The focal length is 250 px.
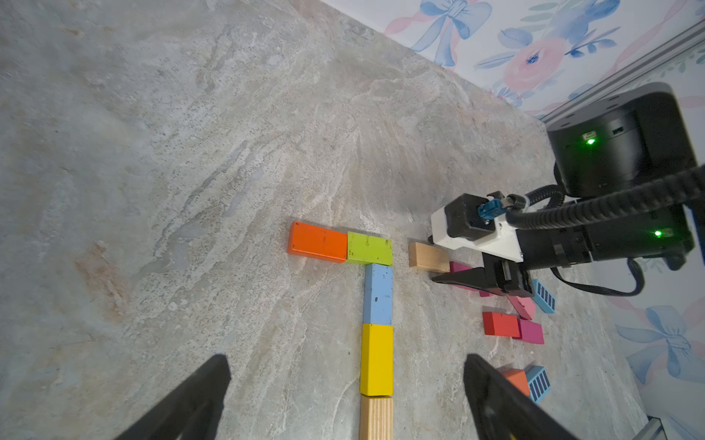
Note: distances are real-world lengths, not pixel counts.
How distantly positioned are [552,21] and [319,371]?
2.348ft

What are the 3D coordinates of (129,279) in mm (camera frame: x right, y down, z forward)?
(-165, 39, 186)

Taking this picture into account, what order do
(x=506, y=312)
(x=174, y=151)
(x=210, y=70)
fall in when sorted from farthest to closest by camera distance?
(x=506, y=312) → (x=210, y=70) → (x=174, y=151)

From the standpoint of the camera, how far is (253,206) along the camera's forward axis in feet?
0.80

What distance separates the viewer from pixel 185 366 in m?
0.19

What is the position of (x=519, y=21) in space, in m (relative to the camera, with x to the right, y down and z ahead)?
(0.337, -0.373, 0.483)

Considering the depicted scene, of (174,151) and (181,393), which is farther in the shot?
(174,151)

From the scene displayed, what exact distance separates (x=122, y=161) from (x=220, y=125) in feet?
0.29

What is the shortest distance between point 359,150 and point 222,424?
0.30 meters

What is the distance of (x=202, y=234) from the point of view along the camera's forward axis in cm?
21.7

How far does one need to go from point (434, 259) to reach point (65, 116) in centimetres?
38.1

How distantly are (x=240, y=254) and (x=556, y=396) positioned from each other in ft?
1.66

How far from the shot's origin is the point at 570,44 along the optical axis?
1.770ft

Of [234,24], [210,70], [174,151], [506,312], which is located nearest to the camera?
[174,151]

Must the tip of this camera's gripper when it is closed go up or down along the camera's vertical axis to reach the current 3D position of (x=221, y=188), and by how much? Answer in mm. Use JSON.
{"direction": "up", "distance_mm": 82}

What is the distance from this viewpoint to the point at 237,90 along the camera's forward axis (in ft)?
0.90

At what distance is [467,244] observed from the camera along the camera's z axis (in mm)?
227

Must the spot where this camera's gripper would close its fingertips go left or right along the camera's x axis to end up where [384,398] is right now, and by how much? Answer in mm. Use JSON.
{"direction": "right", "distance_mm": 36}

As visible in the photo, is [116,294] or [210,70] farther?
[210,70]

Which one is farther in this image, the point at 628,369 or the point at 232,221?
the point at 628,369

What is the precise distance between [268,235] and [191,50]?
20.5 cm

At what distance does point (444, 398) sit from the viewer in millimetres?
285

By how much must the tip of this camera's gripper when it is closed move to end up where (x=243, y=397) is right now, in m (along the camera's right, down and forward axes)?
(-0.083, 0.080, 0.103)

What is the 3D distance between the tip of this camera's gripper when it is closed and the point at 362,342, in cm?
17.5

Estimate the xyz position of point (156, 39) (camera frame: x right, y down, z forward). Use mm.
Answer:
(-191, -174, 247)

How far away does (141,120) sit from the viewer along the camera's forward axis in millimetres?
220

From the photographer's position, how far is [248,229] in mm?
237
